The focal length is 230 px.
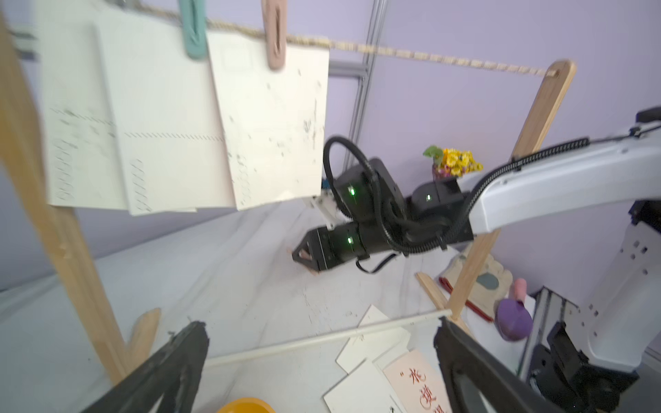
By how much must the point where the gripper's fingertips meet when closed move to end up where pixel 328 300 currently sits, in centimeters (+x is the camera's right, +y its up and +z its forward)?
(0.6, -14.8, 41.2)

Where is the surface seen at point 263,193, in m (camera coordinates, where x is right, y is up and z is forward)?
(-0.064, 0.009, 0.243)

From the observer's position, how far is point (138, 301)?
0.45 m

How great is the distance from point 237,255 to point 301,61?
1.593ft

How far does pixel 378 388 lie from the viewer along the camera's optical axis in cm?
38.5

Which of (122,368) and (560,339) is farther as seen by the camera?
(560,339)

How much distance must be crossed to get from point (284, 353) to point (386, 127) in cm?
73.8

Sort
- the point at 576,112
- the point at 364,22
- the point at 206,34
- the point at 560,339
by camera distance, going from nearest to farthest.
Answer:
the point at 206,34
the point at 560,339
the point at 576,112
the point at 364,22

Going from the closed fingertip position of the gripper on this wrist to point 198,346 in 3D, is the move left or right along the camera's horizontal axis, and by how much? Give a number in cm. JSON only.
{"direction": "left", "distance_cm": 4.7}

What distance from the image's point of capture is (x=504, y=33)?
0.56 m

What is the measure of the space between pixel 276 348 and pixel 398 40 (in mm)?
859

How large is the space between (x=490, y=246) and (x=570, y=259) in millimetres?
369

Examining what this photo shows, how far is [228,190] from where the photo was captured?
232mm

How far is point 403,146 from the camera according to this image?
82.8 cm

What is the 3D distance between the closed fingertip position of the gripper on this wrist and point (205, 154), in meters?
0.18

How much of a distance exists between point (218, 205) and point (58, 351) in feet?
1.30

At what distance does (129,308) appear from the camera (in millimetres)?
433

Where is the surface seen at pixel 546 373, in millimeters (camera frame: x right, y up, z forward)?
(367, -265, 385)

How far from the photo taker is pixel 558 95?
299 millimetres

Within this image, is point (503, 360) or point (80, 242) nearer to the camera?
point (80, 242)

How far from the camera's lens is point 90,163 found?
0.563 feet

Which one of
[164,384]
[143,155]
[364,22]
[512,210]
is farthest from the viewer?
[364,22]

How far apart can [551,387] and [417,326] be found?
209 millimetres

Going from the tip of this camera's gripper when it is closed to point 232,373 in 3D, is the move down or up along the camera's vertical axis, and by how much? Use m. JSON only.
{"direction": "down", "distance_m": 0.208}

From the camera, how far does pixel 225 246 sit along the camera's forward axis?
23.15 inches

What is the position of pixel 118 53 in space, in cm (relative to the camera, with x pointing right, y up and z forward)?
(-13.0, 8.8, 14.5)

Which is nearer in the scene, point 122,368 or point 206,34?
point 206,34
